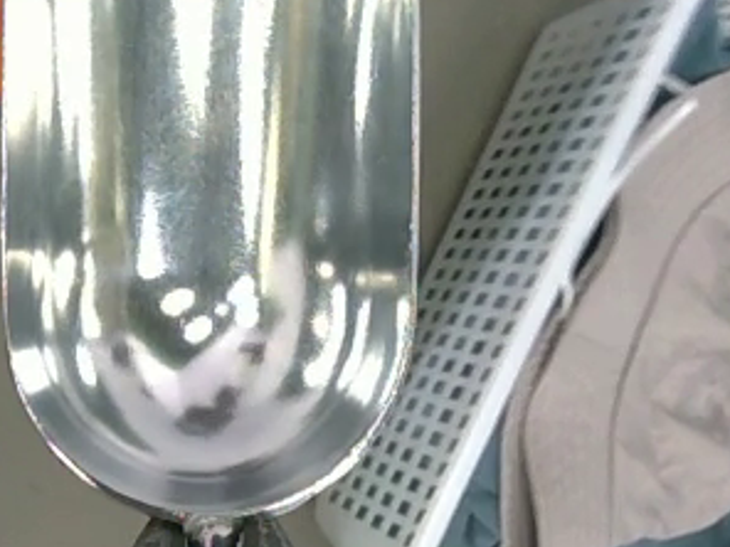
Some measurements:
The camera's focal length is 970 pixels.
Please report the distance between the lens and pixel (494, 397).
Approximately 37.5 cm.

how much behind pixel (348, 255) is pixel (445, 506)
Depth difference is 25.4 cm.

Estimate the real-world distance between pixel (494, 397) and the empty metal scoop at pixel (208, 126).
About 28.6 cm apart.

Which one is farther, camera-wise: pixel (501, 434) or the empty metal scoop at pixel (208, 126)?
That would be pixel (501, 434).

Give the 3D distance separating pixel (348, 255) and pixel (445, 506).
Close to 27.2 cm.

distance camera pixel (474, 45)
It's about 48.5 cm away.

Is pixel (612, 496) nearer the camera than pixel (228, 55) is? (yes/no)
No

